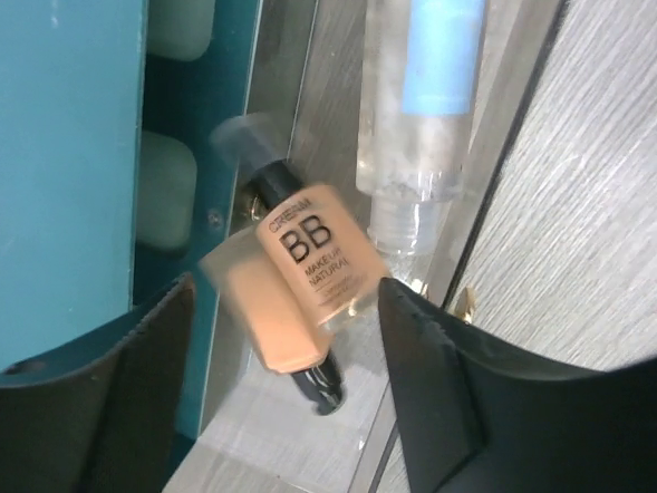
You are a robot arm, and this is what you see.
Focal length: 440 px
[request] how far ahead of the gripper tips is the tube at pixel 427,5 along its axis
[reply] 5.4 centimeters
[request] how far till the fingertips are even with the bottle at pixel 334,269
[reply] 1.6 centimeters
[request] Left or right: which way must the jaws travel to line up with the tube at pixel 427,5?
[reply] right
[request] sideways move needed to align with the bottle at pixel 334,269?
[reply] right 1.6 centimeters
